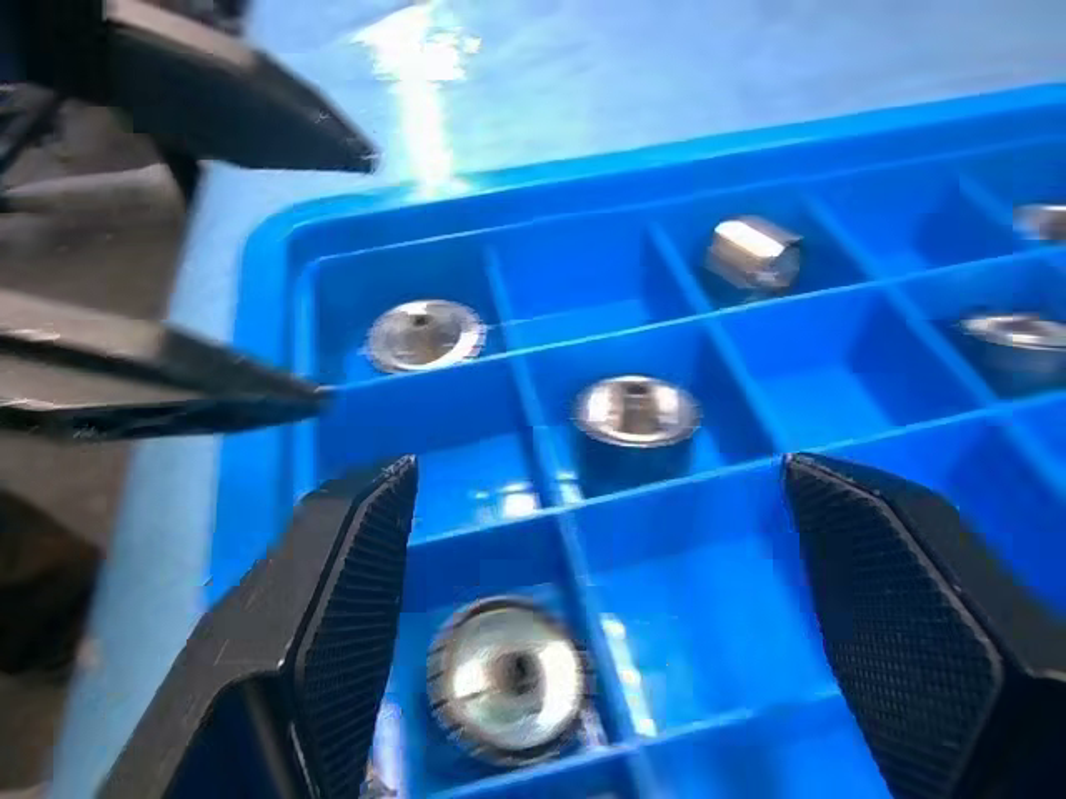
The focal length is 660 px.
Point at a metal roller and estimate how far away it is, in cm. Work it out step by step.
Pixel: (507, 681)
Edge pixels: (449, 623), (565, 739)
Size in the image = sqrt((565 - 449)**2 + (739 - 623)**2) = 164 px
Physical size ~ 3.5 cm
Distance = focal length * physical size / size in the image = 660 * 3.5 / 164 = 14.1 cm
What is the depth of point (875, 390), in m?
0.20
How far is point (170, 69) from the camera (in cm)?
13.1
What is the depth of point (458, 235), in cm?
20.2
